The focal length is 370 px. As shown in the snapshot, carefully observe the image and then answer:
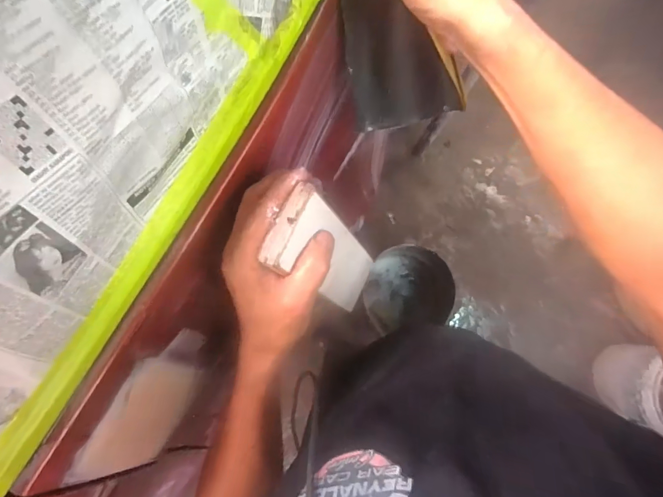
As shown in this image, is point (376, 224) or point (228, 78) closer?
point (228, 78)

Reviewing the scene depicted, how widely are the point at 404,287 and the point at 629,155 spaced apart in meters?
1.074

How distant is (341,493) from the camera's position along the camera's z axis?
9.64 inches

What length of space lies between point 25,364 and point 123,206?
0.398 ft

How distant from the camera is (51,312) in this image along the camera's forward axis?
0.214 metres

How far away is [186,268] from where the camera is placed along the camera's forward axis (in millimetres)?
294

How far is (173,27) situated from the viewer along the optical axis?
0.211 metres

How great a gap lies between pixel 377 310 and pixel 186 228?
109.8 cm

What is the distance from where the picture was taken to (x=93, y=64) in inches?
6.98

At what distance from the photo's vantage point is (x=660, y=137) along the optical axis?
0.779ft

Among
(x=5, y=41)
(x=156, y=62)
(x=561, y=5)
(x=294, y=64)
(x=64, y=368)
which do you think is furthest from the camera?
(x=561, y=5)

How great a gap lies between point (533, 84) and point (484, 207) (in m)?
1.257

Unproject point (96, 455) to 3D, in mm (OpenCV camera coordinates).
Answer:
(-190, 166, 292)

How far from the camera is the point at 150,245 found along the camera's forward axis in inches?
10.50

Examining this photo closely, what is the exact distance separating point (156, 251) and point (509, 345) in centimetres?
132.5

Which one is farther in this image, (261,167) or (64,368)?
(261,167)

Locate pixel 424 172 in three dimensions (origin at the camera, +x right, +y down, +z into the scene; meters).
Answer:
(0.380, -0.314, 1.547)

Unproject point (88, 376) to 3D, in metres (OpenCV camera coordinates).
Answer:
(-0.178, 0.093, 0.264)

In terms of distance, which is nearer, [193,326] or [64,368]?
[64,368]

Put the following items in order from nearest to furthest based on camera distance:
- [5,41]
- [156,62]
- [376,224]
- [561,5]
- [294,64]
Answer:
[5,41]
[156,62]
[294,64]
[376,224]
[561,5]

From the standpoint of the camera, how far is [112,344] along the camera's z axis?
0.884 ft

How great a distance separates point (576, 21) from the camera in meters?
1.580

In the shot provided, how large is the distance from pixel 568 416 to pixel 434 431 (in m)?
0.091
